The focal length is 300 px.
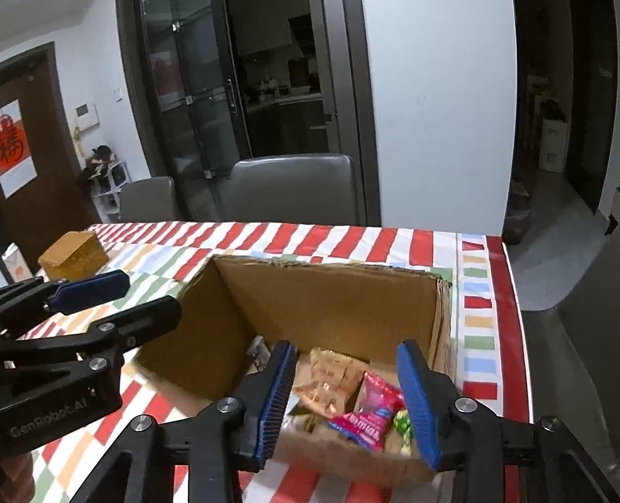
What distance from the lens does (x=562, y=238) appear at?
4.975 feet

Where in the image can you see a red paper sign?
(11, 150)

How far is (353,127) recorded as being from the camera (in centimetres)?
135.2

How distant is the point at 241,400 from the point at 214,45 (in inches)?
69.42

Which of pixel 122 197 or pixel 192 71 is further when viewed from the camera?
pixel 192 71

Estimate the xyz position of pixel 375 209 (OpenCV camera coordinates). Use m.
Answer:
(0.309, -0.203, 1.415)

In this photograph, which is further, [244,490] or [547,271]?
[547,271]

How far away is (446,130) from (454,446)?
124.4 cm

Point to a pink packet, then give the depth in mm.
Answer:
(374, 414), 249 mm

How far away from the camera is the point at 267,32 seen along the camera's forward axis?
2.871 metres

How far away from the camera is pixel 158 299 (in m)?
0.134

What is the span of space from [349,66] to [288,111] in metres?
2.323

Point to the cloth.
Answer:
[499, 301]

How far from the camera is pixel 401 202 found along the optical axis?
52.71 inches

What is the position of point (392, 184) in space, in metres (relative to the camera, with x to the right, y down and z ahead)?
(0.367, -0.305, 1.303)

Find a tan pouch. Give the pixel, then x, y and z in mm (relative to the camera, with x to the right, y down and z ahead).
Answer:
[327,377], at (16, 128, 288)

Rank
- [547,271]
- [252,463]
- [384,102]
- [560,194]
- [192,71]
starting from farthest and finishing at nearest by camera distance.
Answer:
[560,194] → [192,71] → [547,271] → [384,102] → [252,463]

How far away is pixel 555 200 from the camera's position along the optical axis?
6.342 feet

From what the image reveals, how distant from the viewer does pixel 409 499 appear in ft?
0.636

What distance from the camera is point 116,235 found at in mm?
859

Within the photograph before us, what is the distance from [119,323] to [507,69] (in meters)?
1.291
